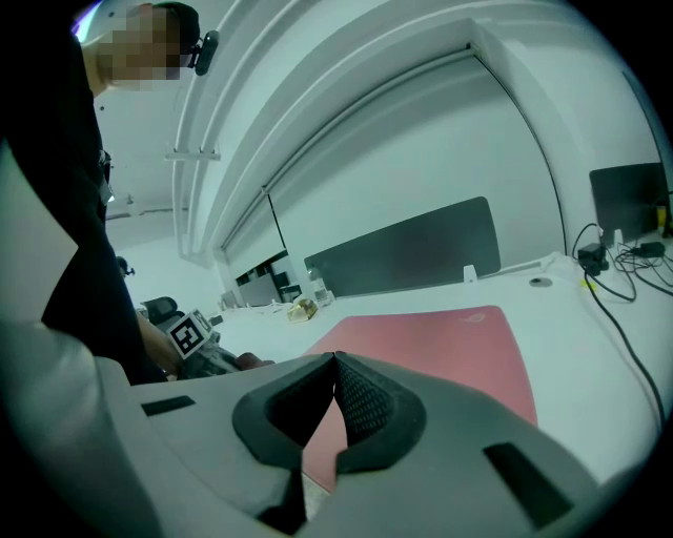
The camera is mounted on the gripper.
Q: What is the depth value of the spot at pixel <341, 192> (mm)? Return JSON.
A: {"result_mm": 913}
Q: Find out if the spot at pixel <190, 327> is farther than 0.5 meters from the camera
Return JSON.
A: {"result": false}
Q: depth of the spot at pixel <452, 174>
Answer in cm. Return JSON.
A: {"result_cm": 55.2}
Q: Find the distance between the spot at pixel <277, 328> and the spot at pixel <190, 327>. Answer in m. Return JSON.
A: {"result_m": 0.467}
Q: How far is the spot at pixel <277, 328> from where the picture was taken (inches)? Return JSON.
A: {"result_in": 26.0}
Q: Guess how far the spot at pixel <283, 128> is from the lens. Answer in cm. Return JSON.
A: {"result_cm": 77.2}
